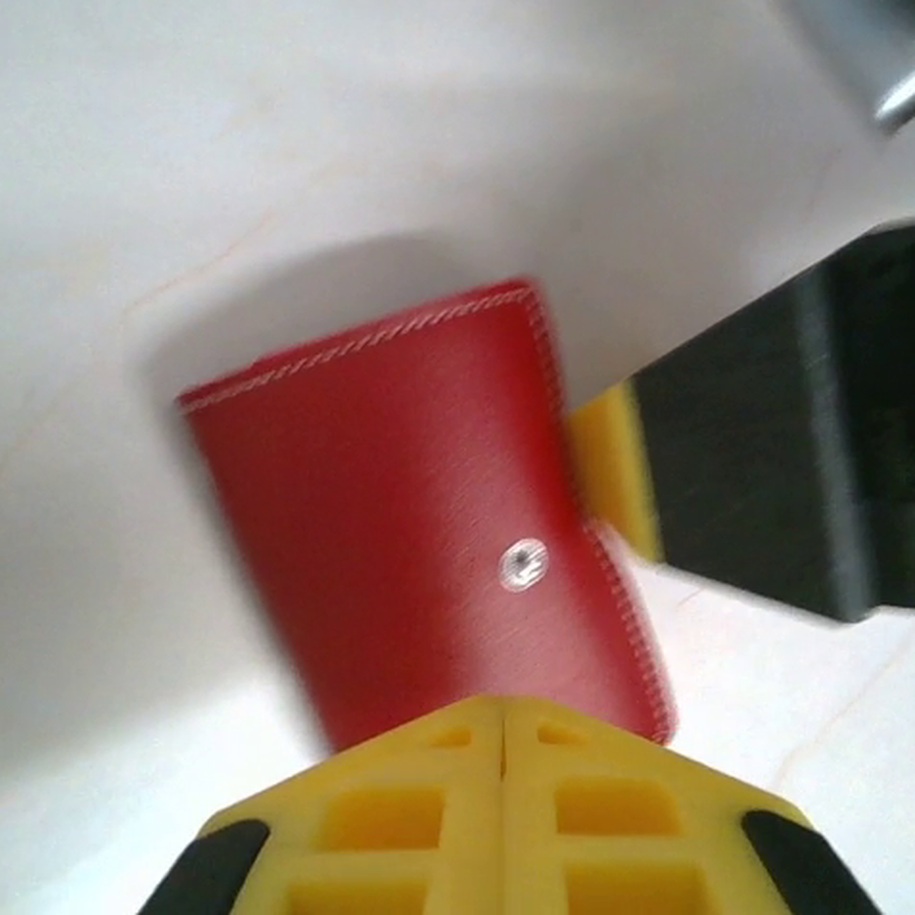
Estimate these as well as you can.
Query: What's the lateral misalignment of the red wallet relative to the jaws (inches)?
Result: Left by 0.5 inches.
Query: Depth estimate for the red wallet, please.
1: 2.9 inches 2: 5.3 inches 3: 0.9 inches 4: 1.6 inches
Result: 2: 5.3 inches
